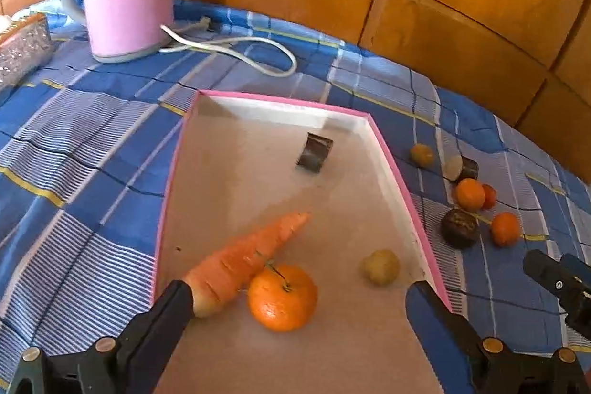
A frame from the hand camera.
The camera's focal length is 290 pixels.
the tangerine broader than 3 centimetres
(Y/N)
Y
Using depth, how far is the tangerine located at (284, 298) from the small yellowish fruit located at (381, 267)? Use cm. Reply in plain English.
My estimate is 8.0 centimetres.
